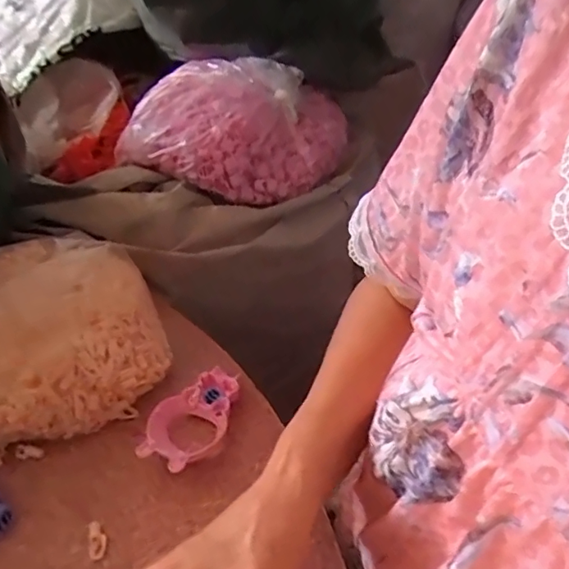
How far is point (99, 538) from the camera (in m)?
0.35
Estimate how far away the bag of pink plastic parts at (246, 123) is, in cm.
67.9
